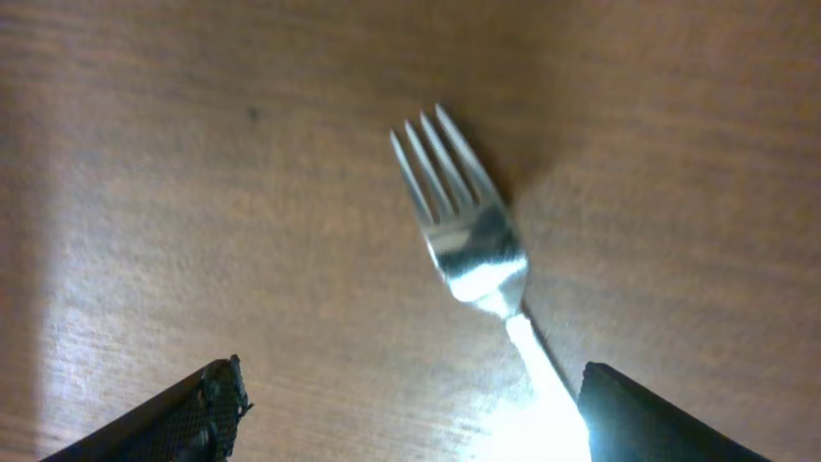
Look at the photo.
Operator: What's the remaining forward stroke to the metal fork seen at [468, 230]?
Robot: 55 millimetres.
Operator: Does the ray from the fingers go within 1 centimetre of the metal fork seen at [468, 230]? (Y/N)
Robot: N.
